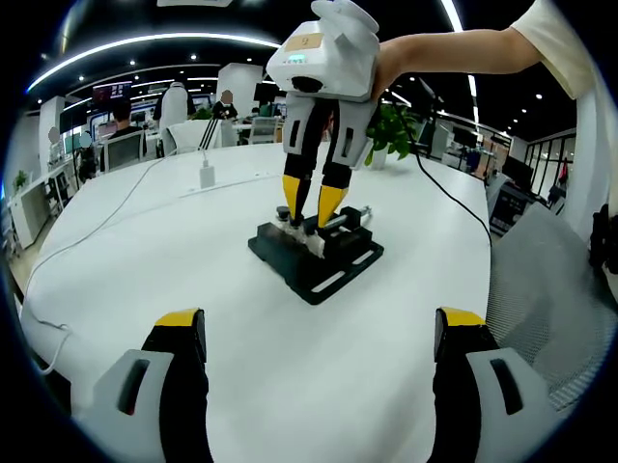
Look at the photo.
Query: Which is nearer in depth, point [374, 214] or point [214, 227]? Tell me briefly.
Result: In the depth comparison of point [374, 214] and point [214, 227], the closer one is point [214, 227].
Query: Which is nearer in depth, point [384, 382] or point [243, 299]? Tell me briefly.
Result: In the depth comparison of point [384, 382] and point [243, 299], the closer one is point [384, 382].
Query: Which is nearer in depth, point [162, 294] or point [396, 218]? Tell me briefly.
Result: In the depth comparison of point [162, 294] and point [396, 218], the closer one is point [162, 294].
Query: Report the depth value at point [350, 210]. Tell me briefly.
Result: The range from the camera to point [350, 210] is 30.2 cm.
Query: What is the true 3D distance from point [162, 294] to point [384, 382]? Tell me briefly.
Result: The Euclidean distance from point [162, 294] to point [384, 382] measures 23.9 cm.
Query: How far apart, point to point, are point [350, 210] and point [243, 299]? Tell me briefly.
Result: The Euclidean distance from point [350, 210] to point [243, 299] measures 19.4 cm.
